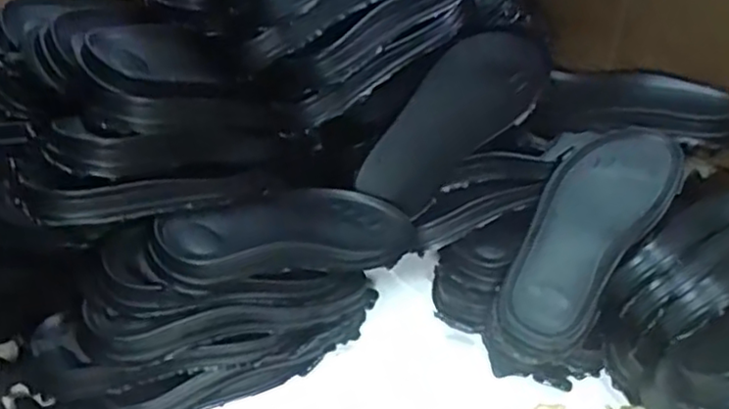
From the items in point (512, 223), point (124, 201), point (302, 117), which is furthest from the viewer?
point (512, 223)

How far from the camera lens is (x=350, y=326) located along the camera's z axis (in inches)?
20.18

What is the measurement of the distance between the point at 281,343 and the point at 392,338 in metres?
0.101

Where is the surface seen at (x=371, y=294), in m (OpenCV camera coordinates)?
(0.006, 0.070, 0.536)

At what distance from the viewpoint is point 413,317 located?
1.836 ft

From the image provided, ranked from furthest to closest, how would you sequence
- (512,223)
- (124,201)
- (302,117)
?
(512,223)
(302,117)
(124,201)

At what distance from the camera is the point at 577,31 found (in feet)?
2.211

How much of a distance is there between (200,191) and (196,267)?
2.26 inches

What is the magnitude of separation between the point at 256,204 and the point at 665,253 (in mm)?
293

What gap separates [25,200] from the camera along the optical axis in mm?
434

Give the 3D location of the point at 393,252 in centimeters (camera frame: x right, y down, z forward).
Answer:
(2.2, 3.8, 53.2)

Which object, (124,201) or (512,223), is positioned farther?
(512,223)

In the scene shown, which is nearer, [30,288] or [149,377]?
[149,377]

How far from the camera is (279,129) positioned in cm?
51.0

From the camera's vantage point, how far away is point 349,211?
0.558m

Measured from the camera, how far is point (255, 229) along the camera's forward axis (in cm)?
49.9

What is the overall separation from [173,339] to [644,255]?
32.5 centimetres

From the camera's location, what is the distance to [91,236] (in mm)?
487

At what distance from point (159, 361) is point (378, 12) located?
0.293 metres

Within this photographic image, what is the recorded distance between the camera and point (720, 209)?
1.623 ft

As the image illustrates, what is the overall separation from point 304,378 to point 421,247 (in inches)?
5.55

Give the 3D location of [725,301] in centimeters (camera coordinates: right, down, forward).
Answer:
(23.1, 6.2, 43.7)

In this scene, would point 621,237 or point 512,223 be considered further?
point 512,223
